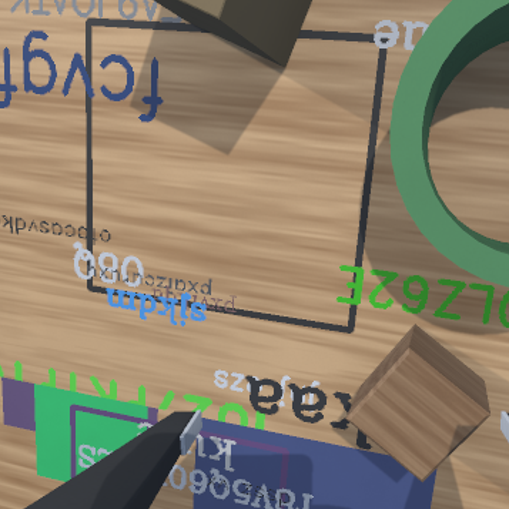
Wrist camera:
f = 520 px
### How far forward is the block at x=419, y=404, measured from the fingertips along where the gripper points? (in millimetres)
36 millimetres

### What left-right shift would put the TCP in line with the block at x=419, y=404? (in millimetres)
25 millimetres to the right

